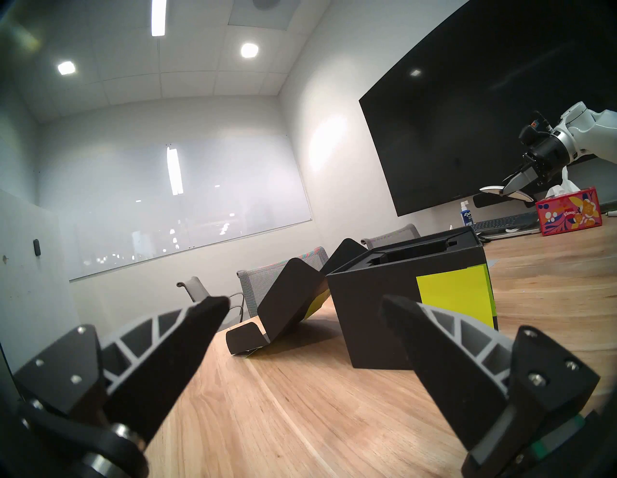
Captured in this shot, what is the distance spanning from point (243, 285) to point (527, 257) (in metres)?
1.002

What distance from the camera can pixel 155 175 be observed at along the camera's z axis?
233.6cm

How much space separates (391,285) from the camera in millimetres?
301

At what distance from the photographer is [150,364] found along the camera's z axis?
0.064 m

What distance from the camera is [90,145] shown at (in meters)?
2.058

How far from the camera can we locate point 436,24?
114.3 cm

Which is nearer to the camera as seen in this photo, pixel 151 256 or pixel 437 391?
pixel 437 391

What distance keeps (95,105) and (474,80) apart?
341.8 cm

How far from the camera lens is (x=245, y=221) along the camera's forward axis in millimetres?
2673

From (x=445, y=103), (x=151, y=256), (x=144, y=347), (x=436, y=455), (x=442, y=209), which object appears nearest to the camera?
(x=144, y=347)

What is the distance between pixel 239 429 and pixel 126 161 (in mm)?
2869

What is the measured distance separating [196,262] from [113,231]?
2.886 feet

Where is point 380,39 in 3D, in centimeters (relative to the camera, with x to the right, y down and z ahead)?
(54.2, -147.1, 152.4)

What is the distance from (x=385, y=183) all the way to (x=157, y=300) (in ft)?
7.905

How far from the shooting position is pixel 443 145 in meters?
1.270

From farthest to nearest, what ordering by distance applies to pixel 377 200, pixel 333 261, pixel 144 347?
pixel 377 200 > pixel 333 261 > pixel 144 347

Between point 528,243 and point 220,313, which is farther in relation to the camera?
point 528,243

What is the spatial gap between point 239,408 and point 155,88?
3120 mm

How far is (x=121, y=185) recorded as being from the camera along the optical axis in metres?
2.172

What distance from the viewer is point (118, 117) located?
221.7cm

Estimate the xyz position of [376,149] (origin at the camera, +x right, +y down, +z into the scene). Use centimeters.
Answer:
(50.9, -65.0, 170.2)

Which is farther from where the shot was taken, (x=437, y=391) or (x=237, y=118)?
(x=237, y=118)

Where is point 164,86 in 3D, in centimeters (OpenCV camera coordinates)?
(-157.9, -166.0, 226.0)
